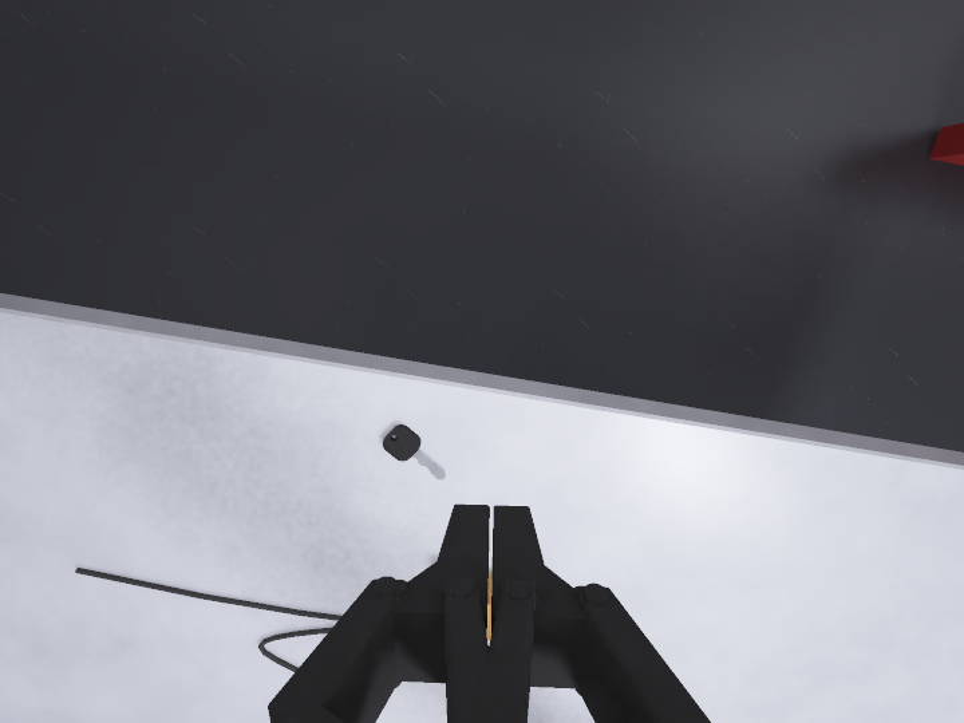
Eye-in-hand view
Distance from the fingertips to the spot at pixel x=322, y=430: one hundred seventy-nine millimetres.
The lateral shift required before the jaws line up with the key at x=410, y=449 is forty-nine millimetres to the left.
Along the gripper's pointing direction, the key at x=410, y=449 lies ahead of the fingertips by one hundred thirty-eight millimetres.
